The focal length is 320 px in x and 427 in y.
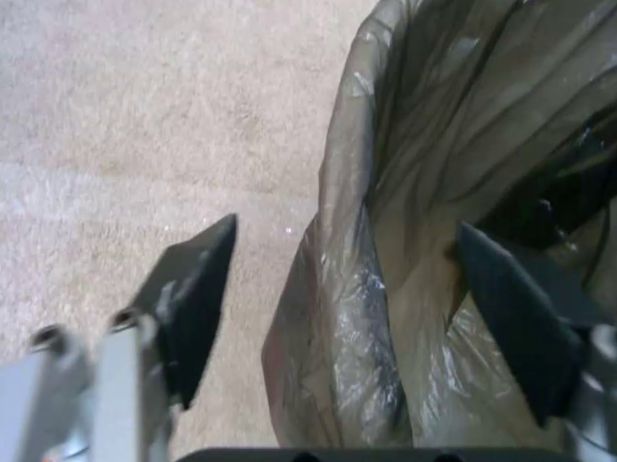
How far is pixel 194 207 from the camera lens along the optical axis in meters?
0.329

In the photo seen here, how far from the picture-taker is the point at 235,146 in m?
0.370

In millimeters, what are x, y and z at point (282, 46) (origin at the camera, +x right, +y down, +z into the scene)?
(-36, -195, 455)

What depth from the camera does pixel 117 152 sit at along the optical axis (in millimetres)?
336

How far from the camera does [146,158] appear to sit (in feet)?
1.117

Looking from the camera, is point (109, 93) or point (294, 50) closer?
point (109, 93)

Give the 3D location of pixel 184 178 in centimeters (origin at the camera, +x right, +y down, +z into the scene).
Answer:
(-13.0, -4.1, 34.0)

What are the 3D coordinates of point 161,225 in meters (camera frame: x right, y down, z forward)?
(-0.143, -0.004, 0.315)

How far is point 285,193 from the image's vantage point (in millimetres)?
358

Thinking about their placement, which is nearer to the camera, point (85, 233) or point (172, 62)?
point (85, 233)

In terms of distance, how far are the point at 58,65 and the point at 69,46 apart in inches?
1.11

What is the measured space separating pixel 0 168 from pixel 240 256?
23.6 centimetres

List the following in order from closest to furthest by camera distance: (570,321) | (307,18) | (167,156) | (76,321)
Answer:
(570,321) < (76,321) < (167,156) < (307,18)

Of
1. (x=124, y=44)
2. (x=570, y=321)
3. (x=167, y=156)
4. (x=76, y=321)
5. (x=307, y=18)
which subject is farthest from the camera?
(x=307, y=18)

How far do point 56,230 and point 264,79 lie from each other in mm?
262

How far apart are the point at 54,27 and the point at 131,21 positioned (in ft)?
0.284

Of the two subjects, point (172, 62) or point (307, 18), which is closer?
point (172, 62)

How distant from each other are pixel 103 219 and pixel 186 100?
0.143 m

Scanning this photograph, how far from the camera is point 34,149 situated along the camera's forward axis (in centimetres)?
31.8

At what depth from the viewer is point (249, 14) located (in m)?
0.469

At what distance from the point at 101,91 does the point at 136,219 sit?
0.141 m

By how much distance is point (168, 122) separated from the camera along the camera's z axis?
1.199ft

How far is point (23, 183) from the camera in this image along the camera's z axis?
0.302 meters
